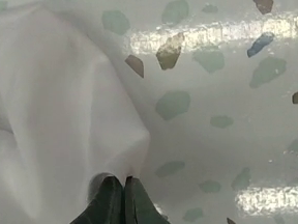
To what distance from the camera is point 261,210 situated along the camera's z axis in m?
0.22

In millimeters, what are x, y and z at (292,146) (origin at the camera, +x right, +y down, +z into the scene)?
(75, 18, 216)

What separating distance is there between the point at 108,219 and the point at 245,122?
0.14 meters

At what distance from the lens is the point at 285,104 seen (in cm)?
21.5

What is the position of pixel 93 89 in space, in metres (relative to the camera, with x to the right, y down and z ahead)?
(-0.028, -0.011, 0.202)

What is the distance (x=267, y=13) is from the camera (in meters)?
0.21

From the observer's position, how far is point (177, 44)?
21.8cm

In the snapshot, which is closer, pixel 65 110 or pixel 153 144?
pixel 65 110

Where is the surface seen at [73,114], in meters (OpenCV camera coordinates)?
(-0.038, 0.001, 0.200)

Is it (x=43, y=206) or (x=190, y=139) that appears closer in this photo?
(x=43, y=206)

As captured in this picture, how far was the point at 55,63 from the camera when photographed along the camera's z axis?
7.89 inches

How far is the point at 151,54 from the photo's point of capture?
0.722 feet

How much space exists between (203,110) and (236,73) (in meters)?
0.03

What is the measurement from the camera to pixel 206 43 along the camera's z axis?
0.22 m

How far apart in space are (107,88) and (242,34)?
0.07 metres

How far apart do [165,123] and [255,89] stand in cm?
5.0

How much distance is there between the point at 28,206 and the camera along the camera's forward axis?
0.664ft

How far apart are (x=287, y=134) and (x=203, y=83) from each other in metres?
0.05

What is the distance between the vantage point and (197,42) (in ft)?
0.71
